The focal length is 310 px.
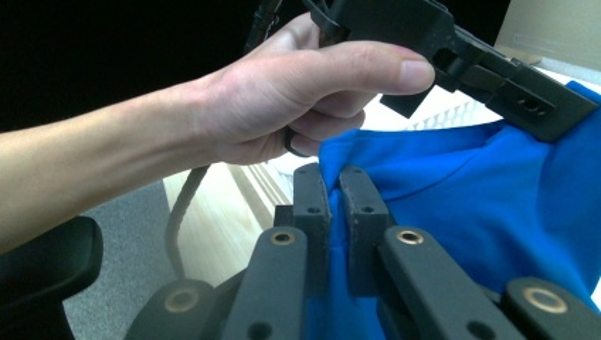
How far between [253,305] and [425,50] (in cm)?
12.0

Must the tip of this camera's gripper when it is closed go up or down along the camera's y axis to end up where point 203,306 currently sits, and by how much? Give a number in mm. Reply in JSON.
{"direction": "down", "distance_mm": 17}

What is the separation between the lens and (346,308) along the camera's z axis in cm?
8.5

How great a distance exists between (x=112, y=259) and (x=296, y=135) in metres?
1.23

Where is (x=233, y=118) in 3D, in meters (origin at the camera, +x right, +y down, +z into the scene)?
(-0.032, -0.025, 0.150)

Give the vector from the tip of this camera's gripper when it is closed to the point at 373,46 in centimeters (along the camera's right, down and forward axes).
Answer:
(2.1, -5.6, 1.1)

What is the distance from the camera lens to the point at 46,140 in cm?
15.7

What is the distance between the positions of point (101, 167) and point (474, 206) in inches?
7.07

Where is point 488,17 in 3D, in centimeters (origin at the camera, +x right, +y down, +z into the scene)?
(76.4, -61.6, 123.8)

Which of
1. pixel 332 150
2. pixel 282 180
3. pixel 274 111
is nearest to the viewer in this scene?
pixel 332 150

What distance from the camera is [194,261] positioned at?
11.41 inches

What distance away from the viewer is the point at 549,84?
5.05 inches

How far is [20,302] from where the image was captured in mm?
222

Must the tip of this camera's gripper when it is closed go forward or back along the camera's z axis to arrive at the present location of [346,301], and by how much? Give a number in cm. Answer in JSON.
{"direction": "back", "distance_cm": 2.7}

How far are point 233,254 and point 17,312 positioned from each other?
159 mm

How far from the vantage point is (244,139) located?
16.5 centimetres

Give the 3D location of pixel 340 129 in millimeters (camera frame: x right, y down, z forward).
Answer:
(24, -23, 181)

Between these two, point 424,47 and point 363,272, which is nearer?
point 363,272

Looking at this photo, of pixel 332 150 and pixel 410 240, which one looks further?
pixel 332 150

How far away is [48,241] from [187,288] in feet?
0.93

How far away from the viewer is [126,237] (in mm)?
1216

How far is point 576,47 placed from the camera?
50.54 inches

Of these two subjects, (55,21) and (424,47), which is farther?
(55,21)

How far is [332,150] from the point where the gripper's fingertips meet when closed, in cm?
1.6

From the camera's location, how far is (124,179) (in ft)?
0.55

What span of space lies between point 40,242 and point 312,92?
27.4 centimetres

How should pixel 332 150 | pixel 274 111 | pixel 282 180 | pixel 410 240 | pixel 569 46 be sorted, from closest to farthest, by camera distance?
pixel 410 240, pixel 332 150, pixel 274 111, pixel 282 180, pixel 569 46
